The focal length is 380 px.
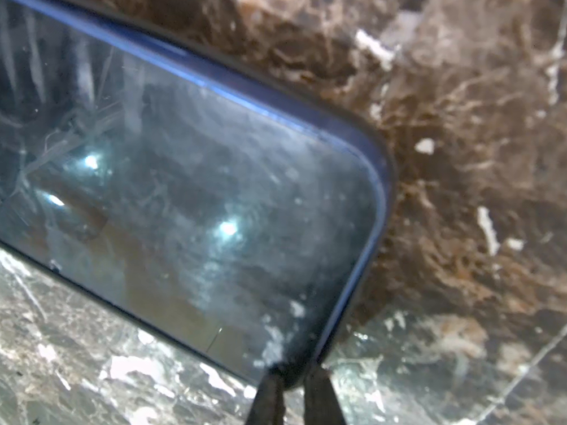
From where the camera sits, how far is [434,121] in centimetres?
6.9

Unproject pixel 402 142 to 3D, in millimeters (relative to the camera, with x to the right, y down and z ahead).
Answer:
(24, -13, 73)

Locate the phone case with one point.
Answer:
(382, 184)

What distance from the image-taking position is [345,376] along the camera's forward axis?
0.106m

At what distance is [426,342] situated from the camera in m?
0.093

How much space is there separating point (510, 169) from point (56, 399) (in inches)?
7.19

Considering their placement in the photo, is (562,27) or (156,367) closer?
(562,27)

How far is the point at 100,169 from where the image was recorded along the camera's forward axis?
0.089 meters

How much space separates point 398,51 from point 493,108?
0.064ft

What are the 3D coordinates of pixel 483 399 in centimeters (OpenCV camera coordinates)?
(4.8, 4.2, 9.5)

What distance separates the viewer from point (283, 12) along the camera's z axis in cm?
6.9

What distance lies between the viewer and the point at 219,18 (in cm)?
7.4

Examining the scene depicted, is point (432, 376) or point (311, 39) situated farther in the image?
point (432, 376)

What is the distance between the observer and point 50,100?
85 mm

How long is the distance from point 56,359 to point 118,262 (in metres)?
0.074

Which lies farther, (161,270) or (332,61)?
(161,270)

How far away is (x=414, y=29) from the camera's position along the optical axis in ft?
0.208

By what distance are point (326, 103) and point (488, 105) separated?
0.029 m
